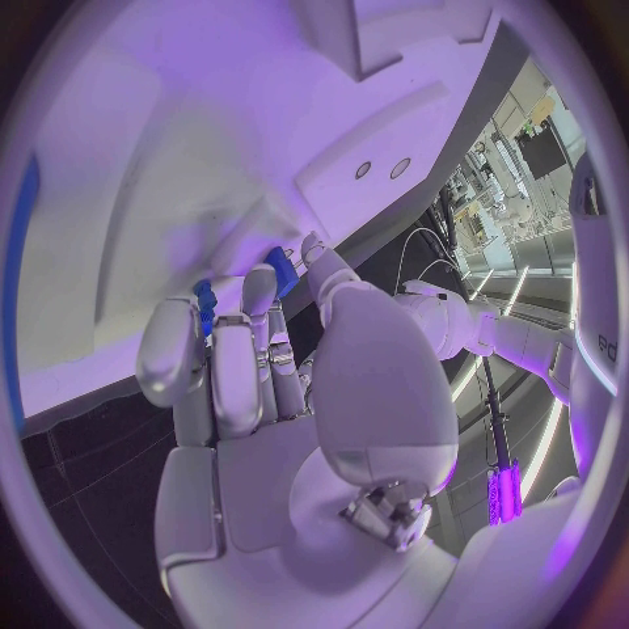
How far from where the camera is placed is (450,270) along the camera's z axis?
556mm

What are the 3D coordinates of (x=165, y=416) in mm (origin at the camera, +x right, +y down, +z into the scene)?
(-530, 306, 488)

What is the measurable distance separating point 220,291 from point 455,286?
0.796 meters

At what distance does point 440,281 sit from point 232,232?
2.530ft

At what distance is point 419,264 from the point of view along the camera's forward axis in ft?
2.073

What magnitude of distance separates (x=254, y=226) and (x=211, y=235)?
0.024 metres

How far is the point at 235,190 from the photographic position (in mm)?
60

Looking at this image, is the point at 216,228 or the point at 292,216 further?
the point at 292,216

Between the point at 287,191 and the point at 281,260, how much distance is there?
45mm

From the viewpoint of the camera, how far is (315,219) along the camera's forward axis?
121 millimetres

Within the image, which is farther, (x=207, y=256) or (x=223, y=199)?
(x=207, y=256)

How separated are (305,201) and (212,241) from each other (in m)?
0.055

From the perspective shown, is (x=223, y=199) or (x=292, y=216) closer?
(x=223, y=199)

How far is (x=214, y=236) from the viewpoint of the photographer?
74 mm

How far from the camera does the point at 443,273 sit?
57.8cm

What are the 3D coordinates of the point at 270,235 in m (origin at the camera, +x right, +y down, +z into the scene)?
(-0.024, -0.040, 0.106)

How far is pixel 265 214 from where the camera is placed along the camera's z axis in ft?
0.279

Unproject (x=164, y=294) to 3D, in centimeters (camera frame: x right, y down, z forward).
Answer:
(-8.2, -0.9, 8.1)

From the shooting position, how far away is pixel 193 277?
8.9cm

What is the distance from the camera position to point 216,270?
0.331ft

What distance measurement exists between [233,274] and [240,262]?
0.040 ft
